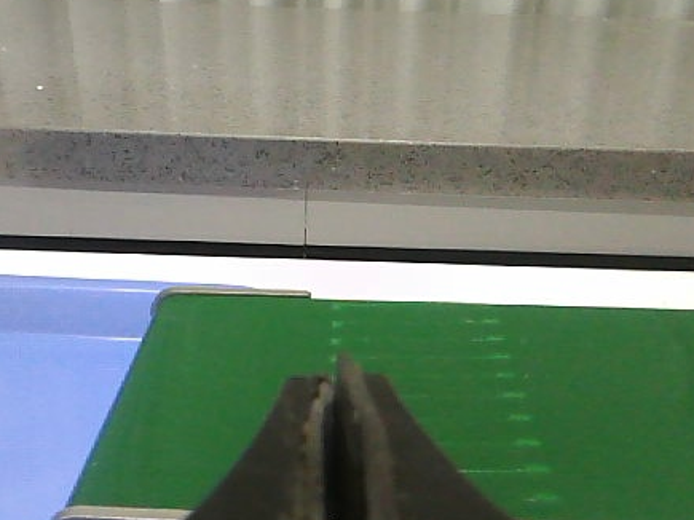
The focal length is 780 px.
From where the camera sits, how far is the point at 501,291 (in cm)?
55.3

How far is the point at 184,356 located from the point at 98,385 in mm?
109

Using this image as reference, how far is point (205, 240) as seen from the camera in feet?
1.932

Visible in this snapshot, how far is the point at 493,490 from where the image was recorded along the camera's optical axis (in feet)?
0.920

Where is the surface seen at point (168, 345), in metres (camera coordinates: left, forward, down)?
(0.081, 0.353, 0.038)

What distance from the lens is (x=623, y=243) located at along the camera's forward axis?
0.585 m

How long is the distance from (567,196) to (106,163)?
32.7 cm

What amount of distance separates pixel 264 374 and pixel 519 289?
0.270m

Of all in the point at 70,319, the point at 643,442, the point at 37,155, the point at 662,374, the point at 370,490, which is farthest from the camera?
the point at 37,155

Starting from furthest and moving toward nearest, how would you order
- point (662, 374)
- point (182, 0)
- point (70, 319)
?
point (182, 0)
point (70, 319)
point (662, 374)

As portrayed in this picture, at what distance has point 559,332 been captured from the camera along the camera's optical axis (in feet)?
1.233

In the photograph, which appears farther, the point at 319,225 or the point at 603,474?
the point at 319,225

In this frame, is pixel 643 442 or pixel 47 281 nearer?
pixel 643 442

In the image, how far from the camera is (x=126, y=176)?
55.6cm

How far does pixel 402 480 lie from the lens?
0.267 feet

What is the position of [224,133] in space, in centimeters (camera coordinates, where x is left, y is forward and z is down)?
(8.6, 54.7, -8.9)

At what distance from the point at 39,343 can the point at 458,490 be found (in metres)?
0.430

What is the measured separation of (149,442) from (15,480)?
10.9 cm

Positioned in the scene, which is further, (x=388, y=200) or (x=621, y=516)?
(x=388, y=200)

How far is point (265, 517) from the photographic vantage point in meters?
0.074

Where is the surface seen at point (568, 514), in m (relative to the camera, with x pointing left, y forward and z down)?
(-0.075, 0.272, 0.086)

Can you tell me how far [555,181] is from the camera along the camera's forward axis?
55.6 cm

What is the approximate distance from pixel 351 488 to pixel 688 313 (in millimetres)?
346
